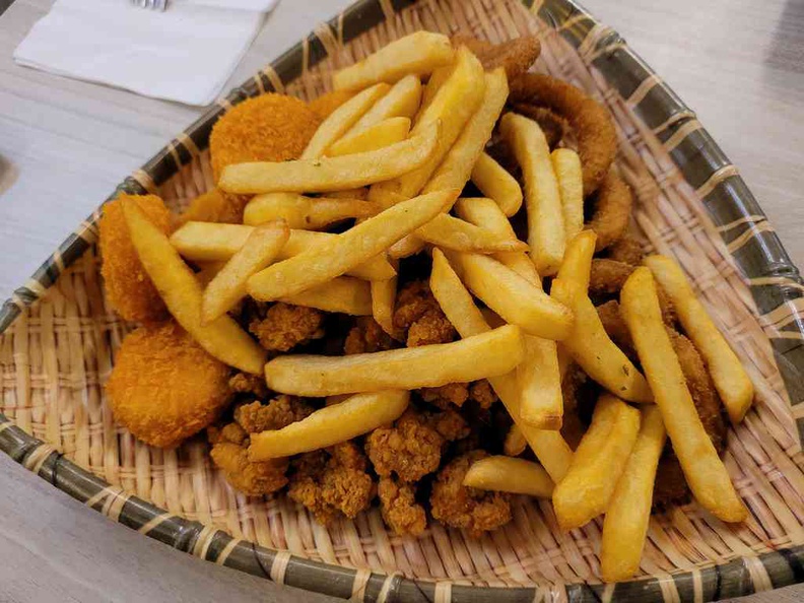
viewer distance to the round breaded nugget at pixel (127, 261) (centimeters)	35
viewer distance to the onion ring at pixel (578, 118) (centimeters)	39
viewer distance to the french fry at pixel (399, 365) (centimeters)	31
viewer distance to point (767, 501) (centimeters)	31
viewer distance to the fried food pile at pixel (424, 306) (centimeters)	33
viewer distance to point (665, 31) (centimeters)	47
